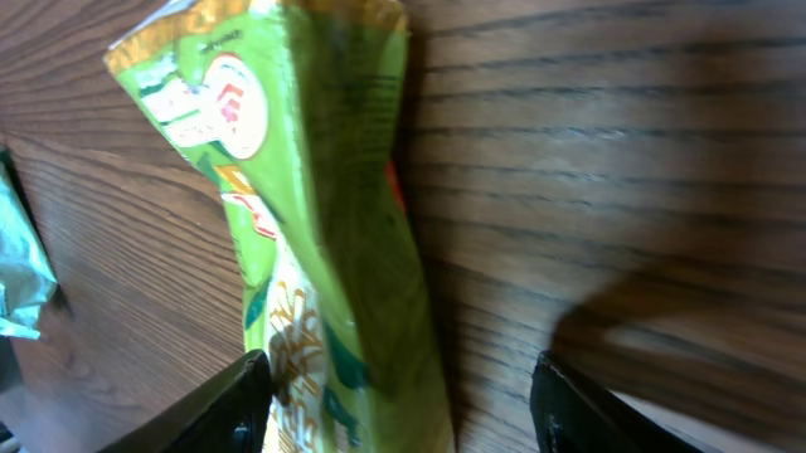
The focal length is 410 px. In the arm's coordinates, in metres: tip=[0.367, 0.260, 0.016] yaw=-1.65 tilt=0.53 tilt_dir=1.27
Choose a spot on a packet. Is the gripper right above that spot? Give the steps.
Packet: at (261, 79)
Going straight down, the gripper lands at: (398, 374)
Gap right in the picture ~ -0.006 m
Gap up in the picture ~ 0.064 m
Picture right, in the arm's axes = (cos(yaw), sin(yaw)) = (cos(-1.65), sin(-1.65)) = (-0.079, -0.997)
Picture up, in the arm's axes = (-sin(yaw), cos(yaw)) = (0.997, -0.079)
Move = gap right * picture right + gap up * picture up = -0.006 * (-0.079, -0.997) + 0.064 * (0.997, -0.079) = (0.064, 0.001) m
Goal = tip + move = (0.367, 0.260) + (0.064, 0.001) = (0.431, 0.261) m
Length of the move = sqrt(0.064**2 + 0.001**2) = 0.064 m
Lined up (within 0.02 m)? 0.064 >= 0.02, so no
